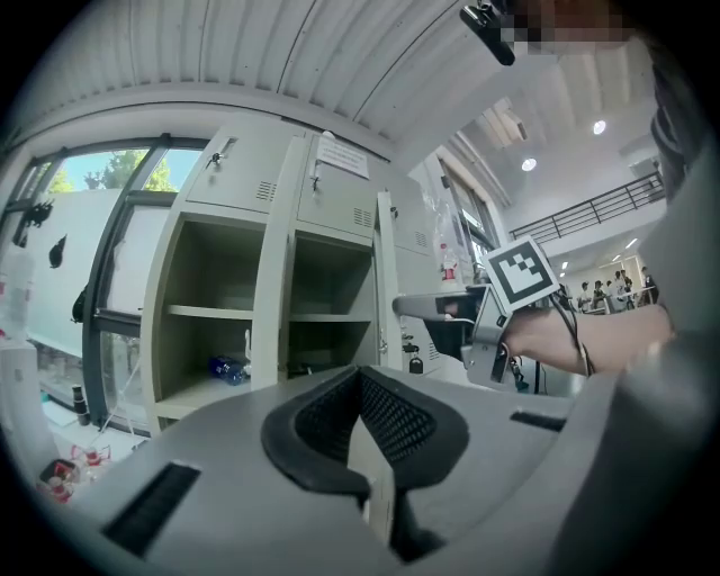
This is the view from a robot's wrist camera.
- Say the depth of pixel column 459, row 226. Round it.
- About 208 centimetres.
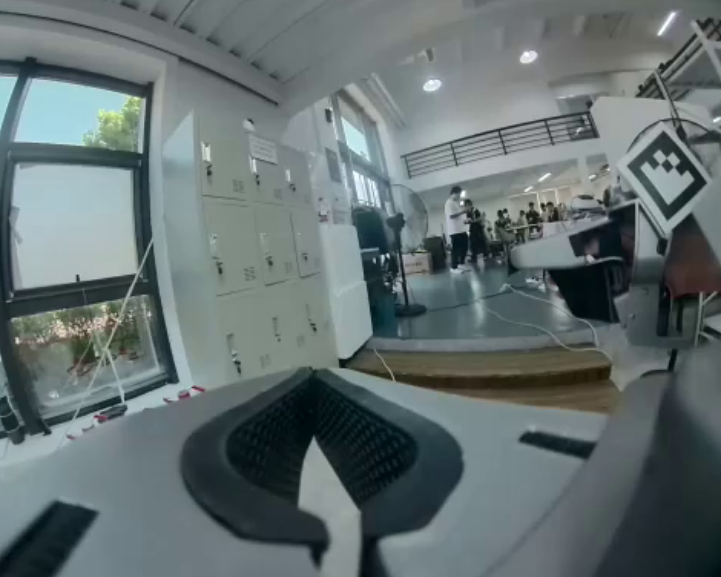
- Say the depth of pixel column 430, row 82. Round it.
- About 478 centimetres.
